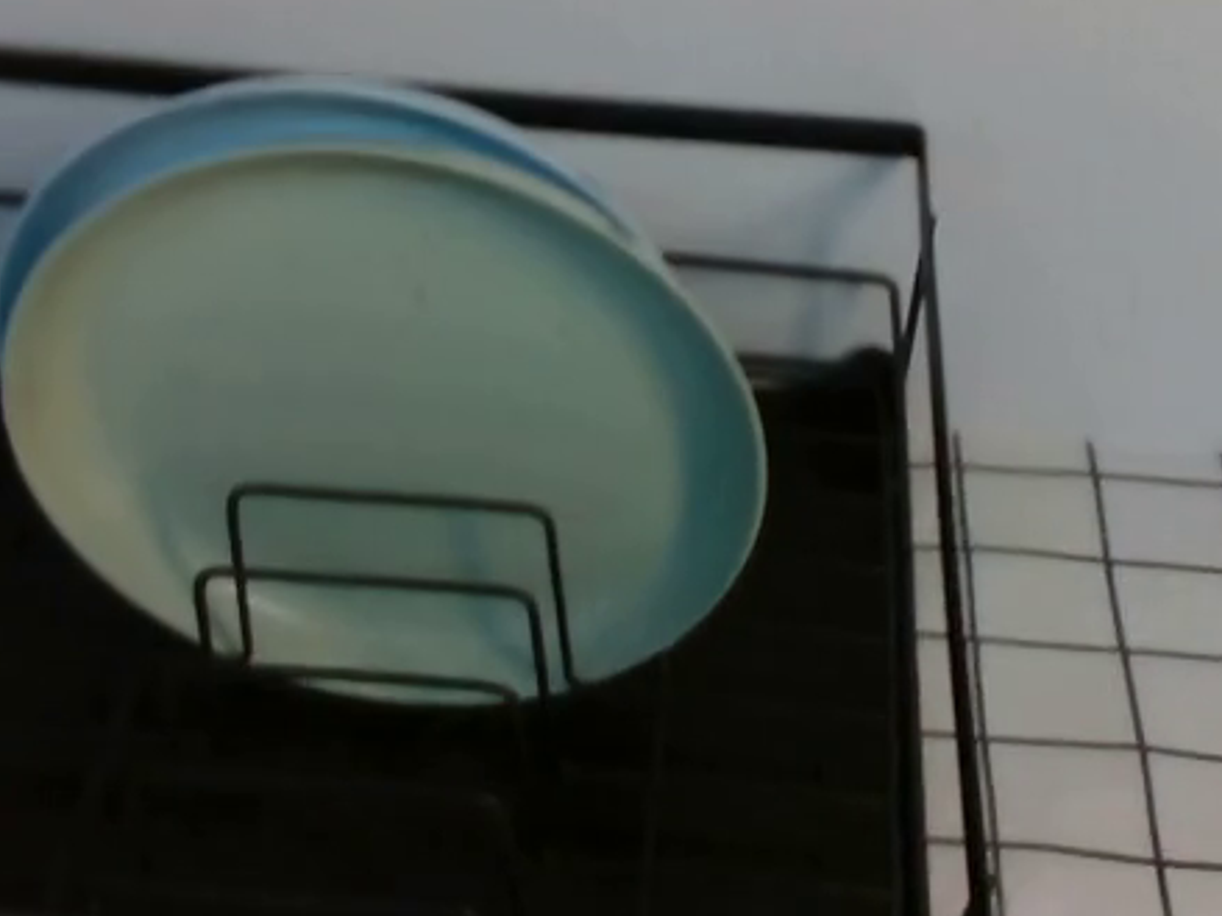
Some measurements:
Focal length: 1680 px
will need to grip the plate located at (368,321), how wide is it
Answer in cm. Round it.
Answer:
approximately 19cm
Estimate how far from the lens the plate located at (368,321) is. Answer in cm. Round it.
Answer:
approximately 43cm
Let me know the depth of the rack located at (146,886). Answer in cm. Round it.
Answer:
approximately 46cm
